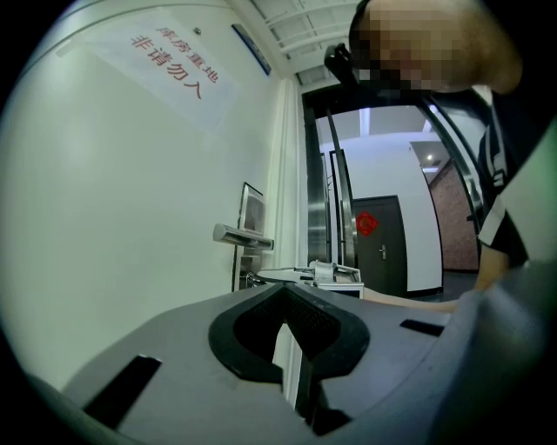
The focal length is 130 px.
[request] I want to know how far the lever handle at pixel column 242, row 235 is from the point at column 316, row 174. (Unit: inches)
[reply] 28.5 inches
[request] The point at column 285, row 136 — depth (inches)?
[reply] 16.6 inches
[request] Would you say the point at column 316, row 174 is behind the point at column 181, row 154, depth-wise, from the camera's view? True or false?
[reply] true
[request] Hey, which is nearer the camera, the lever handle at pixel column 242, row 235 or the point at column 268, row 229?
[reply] the lever handle at pixel column 242, row 235
